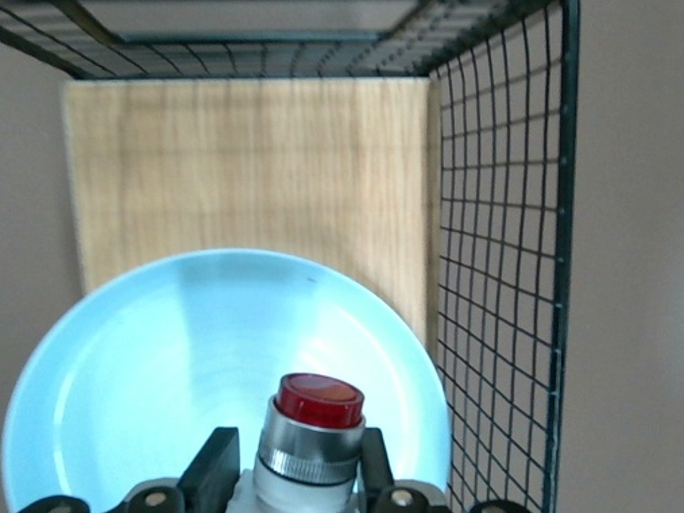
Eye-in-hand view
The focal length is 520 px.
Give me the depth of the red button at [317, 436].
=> About 13 centimetres.
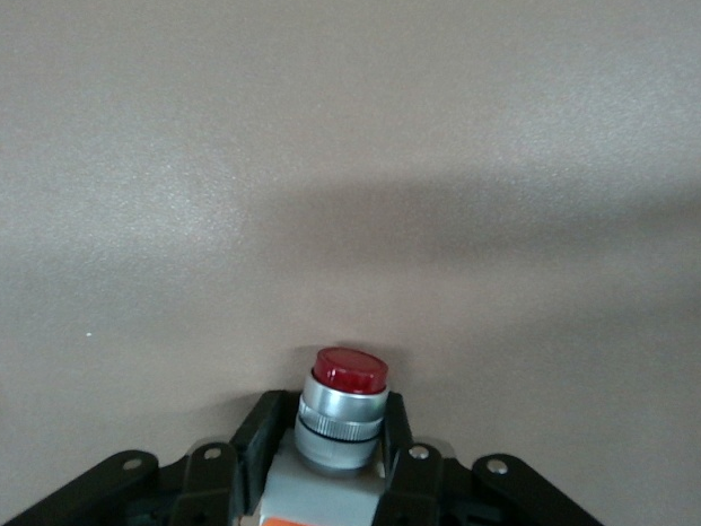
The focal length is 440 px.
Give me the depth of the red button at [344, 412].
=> About 13 centimetres.
